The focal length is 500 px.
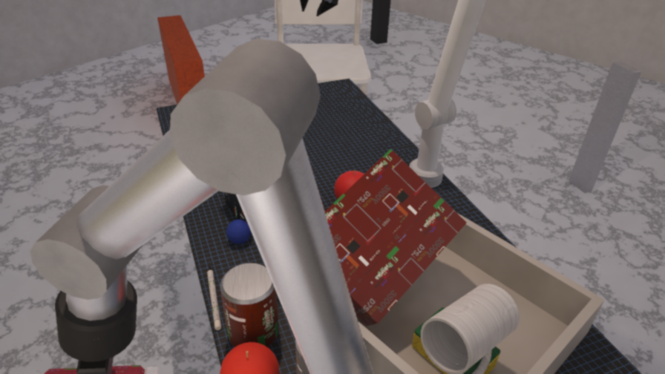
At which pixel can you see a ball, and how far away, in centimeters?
(238,231), 86.3 centimeters

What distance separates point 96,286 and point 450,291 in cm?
57.4

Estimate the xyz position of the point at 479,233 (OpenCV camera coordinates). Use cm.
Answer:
(23.9, 7.6, 81.7)

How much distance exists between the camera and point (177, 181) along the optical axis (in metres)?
0.29

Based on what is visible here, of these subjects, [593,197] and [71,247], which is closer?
[71,247]

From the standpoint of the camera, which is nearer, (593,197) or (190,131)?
(190,131)

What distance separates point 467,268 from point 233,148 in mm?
678

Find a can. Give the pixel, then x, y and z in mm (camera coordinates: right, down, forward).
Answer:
(249, 305), at (-107, 153, 649)

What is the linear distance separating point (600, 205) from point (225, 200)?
6.296ft

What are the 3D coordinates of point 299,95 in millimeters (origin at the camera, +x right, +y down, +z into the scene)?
(-18, -49, 266)

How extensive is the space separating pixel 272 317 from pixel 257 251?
0.657 feet

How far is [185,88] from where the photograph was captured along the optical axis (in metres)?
2.53

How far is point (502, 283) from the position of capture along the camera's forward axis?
0.82 metres

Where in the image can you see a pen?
(214, 299)

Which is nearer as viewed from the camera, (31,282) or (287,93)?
(287,93)

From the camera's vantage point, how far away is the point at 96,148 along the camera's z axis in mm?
2557

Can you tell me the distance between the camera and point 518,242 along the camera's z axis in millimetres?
2057

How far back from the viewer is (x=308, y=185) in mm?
291

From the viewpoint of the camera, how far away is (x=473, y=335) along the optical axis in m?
0.58

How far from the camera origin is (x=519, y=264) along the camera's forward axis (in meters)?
0.78

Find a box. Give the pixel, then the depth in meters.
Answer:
(388,234), 0.727 meters
